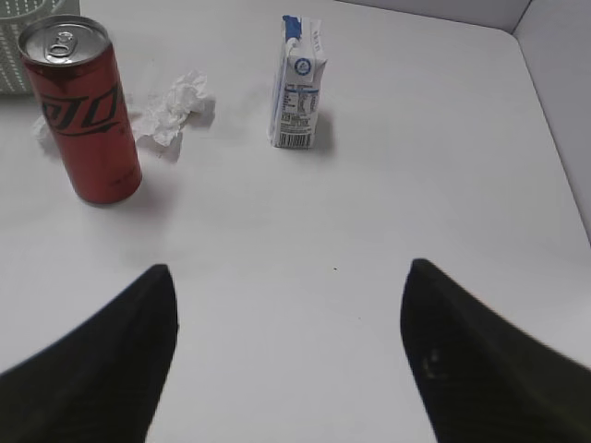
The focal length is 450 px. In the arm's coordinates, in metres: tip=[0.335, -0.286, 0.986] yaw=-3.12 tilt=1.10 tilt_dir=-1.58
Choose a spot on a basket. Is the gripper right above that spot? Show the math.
Basket: at (13, 78)
Going straight down, the gripper lands: below the picture
Offset right in the picture ≈ -0.235 m
Offset up in the picture ≈ 0.291 m
Picture right, in the arm's axes = (cos(yaw), sin(yaw)) = (cos(-3.12), sin(-3.12)) = (-1.000, -0.022)
Picture up, in the arm's axes = (-sin(yaw), cos(yaw)) = (0.022, -1.000)
Move = offset right × picture right + offset up × picture up = -0.235 × (-1.000, -0.022) + 0.291 × (0.022, -1.000) = (0.241, -0.286) m
New position = tip + move = (0.335, -0.286) + (0.241, -0.286) = (0.576, -0.572) m
Distance to move = √(0.241² + (-0.286)²) = 0.374 m
Lined up (within 0.02 m)? 0.374 ≥ 0.02, so no
